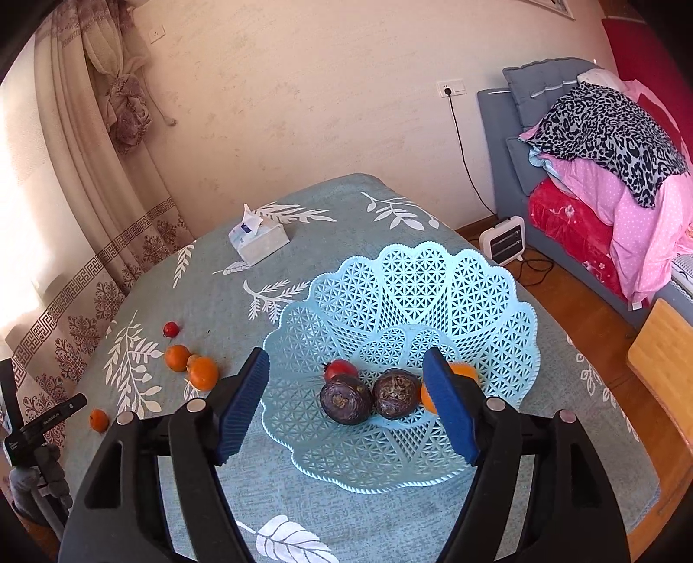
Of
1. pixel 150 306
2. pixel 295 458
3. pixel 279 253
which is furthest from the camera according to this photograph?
pixel 150 306

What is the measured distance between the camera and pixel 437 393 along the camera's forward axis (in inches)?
3.72

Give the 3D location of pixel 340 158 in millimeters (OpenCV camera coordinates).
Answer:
(-13, -598, 1173)

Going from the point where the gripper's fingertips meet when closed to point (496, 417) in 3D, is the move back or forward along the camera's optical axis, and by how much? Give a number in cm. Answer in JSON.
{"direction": "back", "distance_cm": 6.5}

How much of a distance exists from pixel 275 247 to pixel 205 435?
436mm

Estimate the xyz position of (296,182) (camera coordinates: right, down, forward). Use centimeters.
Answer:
(-22.6, -48.2, 119.4)

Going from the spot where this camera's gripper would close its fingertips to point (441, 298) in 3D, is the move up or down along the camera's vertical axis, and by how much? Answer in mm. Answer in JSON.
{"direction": "up", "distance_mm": 23}

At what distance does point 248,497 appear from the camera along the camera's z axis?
0.157 metres

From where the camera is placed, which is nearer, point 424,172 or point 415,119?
point 415,119

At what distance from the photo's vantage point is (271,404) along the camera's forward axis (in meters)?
0.181

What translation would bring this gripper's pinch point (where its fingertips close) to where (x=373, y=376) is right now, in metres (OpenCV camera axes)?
(0.025, 0.044, 0.093)

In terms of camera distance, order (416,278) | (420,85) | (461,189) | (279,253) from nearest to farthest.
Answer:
(416,278)
(279,253)
(420,85)
(461,189)

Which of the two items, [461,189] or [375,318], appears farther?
[461,189]

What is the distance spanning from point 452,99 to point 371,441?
1528 mm

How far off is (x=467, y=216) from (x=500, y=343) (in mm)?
1523

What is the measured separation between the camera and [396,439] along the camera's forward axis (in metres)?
0.169

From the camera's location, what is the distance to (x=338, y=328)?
262 millimetres

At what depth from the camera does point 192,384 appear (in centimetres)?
28.5

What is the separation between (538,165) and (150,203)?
192.4cm

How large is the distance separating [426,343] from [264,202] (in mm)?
1172

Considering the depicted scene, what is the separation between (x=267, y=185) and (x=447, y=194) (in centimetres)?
97.2

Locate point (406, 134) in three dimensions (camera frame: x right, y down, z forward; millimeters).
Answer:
(313, -750, 1157)

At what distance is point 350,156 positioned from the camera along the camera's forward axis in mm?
1175

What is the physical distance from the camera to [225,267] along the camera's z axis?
19.90 inches

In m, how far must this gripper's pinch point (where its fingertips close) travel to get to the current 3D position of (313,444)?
0.085

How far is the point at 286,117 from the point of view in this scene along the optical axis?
102.2 centimetres

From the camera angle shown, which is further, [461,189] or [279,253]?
[461,189]
